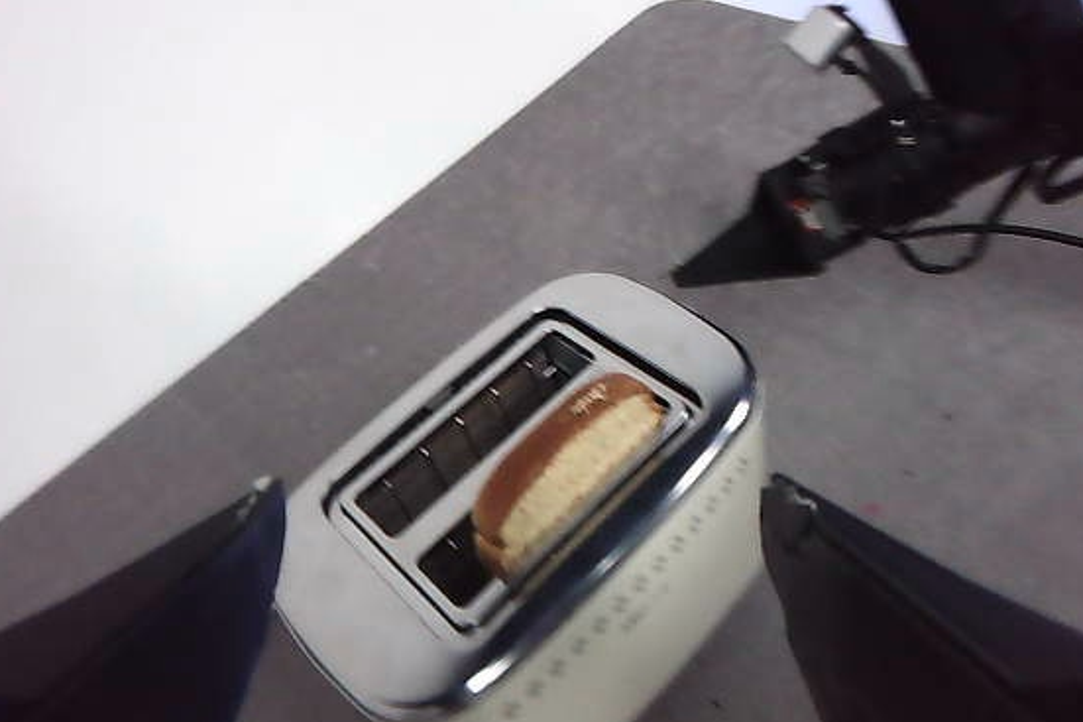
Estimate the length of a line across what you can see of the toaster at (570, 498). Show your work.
Actual span ~ 24.6 cm
Opposite edges: (361, 709), (729, 340)
Span in pixels = sqrt((729 - 361)**2 + (709 - 340)**2) = 521 px
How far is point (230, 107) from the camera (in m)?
0.728
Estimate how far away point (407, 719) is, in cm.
37.0
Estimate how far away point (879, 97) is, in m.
0.480
